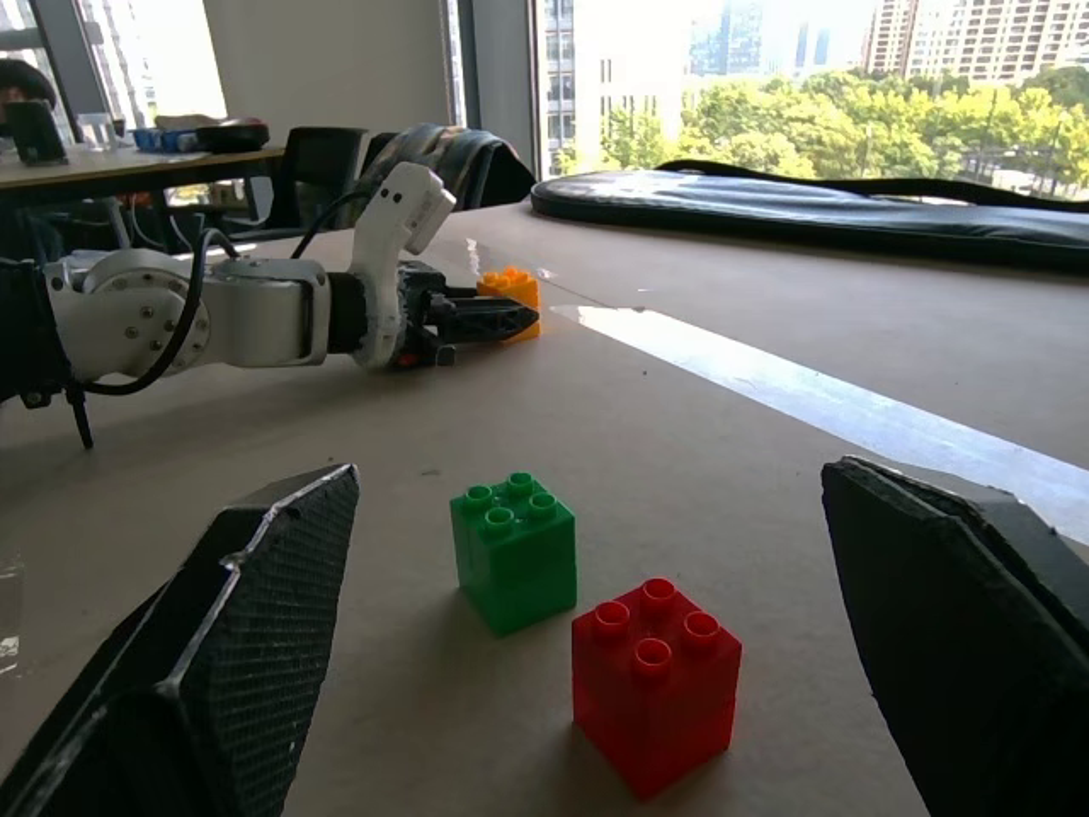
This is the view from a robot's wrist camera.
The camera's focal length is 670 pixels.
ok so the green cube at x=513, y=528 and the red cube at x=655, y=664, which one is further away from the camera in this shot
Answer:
I think the green cube.
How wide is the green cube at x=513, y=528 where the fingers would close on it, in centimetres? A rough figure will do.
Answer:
4 centimetres or so.
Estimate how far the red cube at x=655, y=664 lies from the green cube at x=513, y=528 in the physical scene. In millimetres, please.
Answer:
It comes to 71 millimetres.
